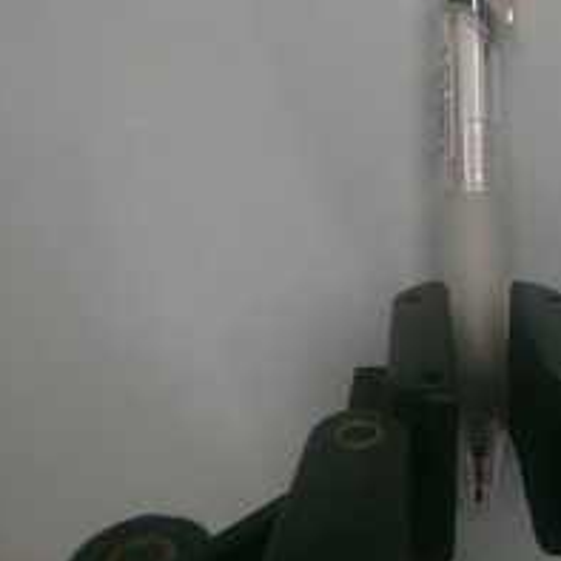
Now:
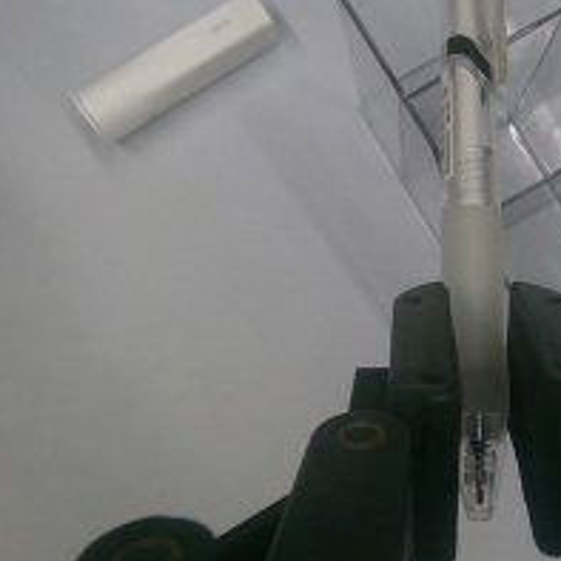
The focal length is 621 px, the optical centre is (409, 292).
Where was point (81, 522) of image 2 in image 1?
out of view
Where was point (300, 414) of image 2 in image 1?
out of view
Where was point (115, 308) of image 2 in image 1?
out of view
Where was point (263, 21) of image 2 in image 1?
out of view
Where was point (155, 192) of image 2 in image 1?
out of view
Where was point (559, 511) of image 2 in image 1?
on the gripper
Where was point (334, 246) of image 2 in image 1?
out of view
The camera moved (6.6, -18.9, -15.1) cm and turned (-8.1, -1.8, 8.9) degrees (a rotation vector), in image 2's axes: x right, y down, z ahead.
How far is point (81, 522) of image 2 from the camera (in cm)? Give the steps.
Same point in image 1: out of view, so can't triangulate
Depth by eye ≈ 26.6 cm
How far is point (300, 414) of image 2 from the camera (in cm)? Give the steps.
Same point in image 1: out of view, so can't triangulate
Depth by eye ≈ 27.3 cm
